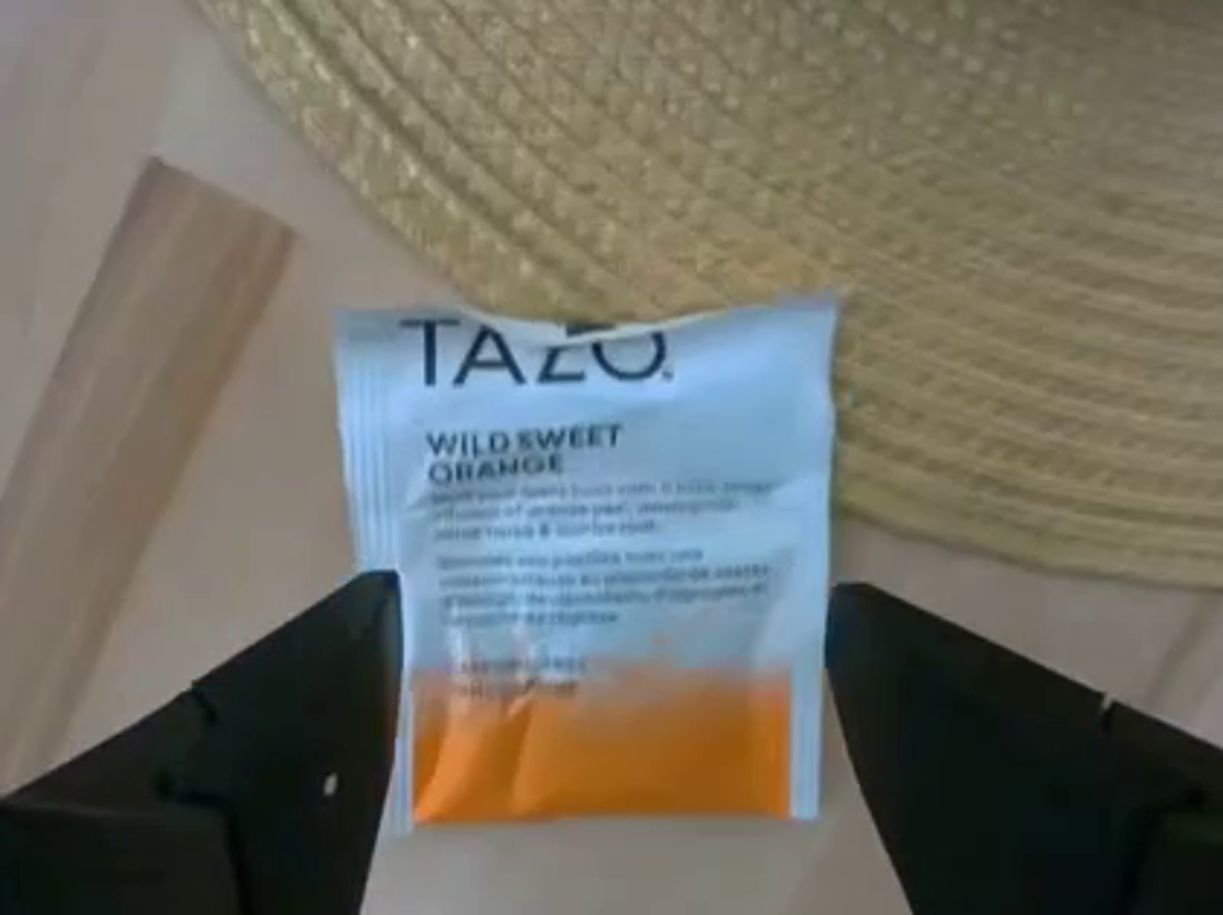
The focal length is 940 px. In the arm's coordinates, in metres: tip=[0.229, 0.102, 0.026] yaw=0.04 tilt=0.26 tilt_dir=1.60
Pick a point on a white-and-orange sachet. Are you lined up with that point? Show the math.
White-and-orange sachet: at (588, 564)
Spot straight below the gripper: (616, 581)
Error right in the image ≈ -0.004 m
Error up in the image ≈ 0.002 m
Image right, in the arm's axes = (cos(yaw), sin(yaw)) = (cos(0.04), sin(0.04)) = (0.999, 0.040)
Image up, in the arm's axes = (-sin(yaw), cos(yaw)) = (-0.040, 0.999)
Move = error right × image right + error up × image up = -0.004 × (0.999, 0.040) + 0.002 × (-0.040, 0.999) = (-0.004, 0.002) m
New position = tip + move = (0.229, 0.102) + (-0.004, 0.002) = (0.225, 0.104) m
Distance to move = √((-0.004)² + 0.002²) = 0.004 m
Lined up (within 0.02 m)? 0.004 < 0.02, so yes
